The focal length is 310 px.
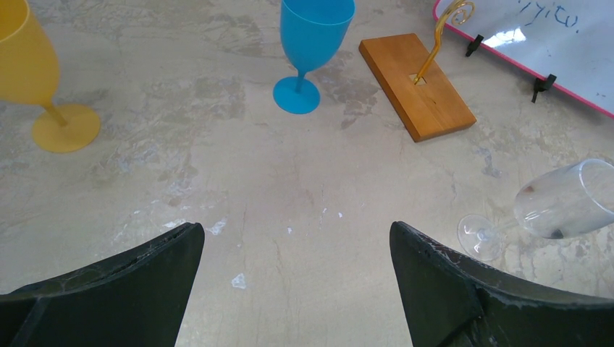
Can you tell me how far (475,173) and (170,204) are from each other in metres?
0.447

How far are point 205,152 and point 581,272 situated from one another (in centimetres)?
55.9

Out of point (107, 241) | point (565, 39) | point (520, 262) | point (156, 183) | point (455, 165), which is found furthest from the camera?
point (565, 39)

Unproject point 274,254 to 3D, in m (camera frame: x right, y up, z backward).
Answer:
(-0.044, -0.094, -0.375)

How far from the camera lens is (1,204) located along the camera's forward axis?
1.124 feet

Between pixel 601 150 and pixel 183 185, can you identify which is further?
pixel 601 150

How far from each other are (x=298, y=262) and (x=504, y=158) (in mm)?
389

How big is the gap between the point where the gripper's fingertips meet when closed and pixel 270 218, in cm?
25.1

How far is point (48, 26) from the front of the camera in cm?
46.1

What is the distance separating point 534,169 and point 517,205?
227 millimetres

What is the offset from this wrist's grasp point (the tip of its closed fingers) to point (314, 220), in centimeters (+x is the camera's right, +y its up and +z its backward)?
(1.2, -3.2, -25.5)

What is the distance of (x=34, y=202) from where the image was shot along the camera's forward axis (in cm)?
35.0

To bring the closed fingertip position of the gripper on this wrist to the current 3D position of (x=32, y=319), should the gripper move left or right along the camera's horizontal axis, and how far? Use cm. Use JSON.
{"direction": "left", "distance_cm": 4.4}

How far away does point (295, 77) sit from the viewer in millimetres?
503

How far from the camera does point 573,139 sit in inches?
22.40

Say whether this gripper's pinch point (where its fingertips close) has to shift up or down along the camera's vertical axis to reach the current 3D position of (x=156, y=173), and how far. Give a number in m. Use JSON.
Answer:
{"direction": "up", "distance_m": 0.028}

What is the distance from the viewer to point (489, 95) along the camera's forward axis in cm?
57.8

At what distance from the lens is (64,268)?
327 mm

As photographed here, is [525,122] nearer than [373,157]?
No

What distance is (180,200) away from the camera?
1.253ft

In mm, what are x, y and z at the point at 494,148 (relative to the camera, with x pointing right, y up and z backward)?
(308, 47, -521)

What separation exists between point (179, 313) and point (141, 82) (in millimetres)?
424

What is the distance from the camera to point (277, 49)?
20.76 inches

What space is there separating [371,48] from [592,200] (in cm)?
39.4

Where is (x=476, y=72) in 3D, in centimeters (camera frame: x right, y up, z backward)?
(32.0, 20.2, -60.1)

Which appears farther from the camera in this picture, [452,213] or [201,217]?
[452,213]

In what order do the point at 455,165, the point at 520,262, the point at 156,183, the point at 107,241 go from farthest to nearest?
the point at 455,165 → the point at 520,262 → the point at 156,183 → the point at 107,241
